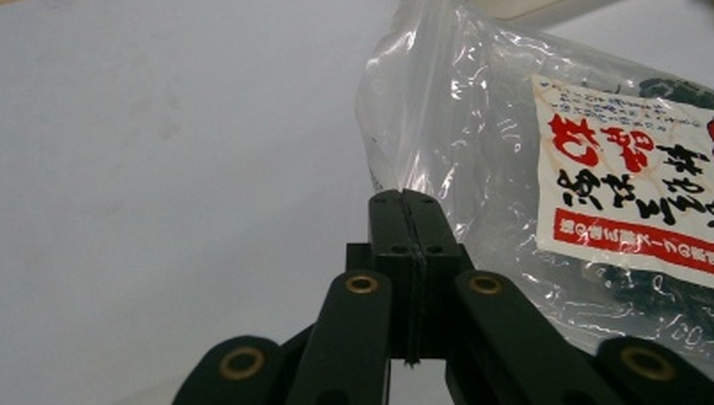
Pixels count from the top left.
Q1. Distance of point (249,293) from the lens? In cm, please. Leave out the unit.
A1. 17.4

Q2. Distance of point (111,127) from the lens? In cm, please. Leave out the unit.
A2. 22.3

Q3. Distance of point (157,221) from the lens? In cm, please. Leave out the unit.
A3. 19.3

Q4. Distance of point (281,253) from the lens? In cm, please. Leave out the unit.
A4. 18.4

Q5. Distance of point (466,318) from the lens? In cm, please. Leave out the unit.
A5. 6.8

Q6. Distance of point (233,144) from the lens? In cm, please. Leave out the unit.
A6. 21.7

